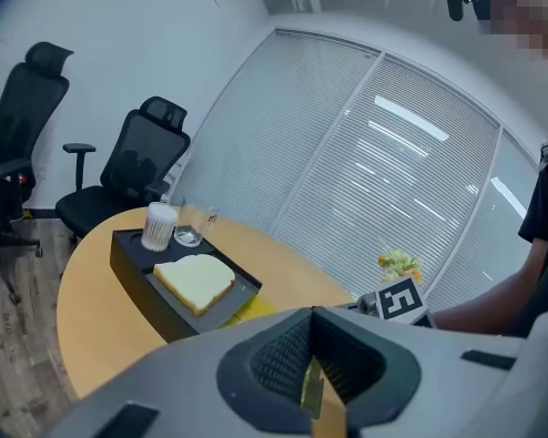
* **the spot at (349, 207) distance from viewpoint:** 94.4 cm
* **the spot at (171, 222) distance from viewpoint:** 29.6 cm
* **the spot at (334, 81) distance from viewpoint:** 96.7 cm
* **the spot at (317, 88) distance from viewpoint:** 101.6 cm
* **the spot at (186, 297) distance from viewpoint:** 23.5 cm
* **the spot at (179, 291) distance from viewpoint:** 23.9 cm
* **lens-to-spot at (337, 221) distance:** 97.4 cm
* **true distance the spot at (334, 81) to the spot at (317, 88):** 13.5 cm
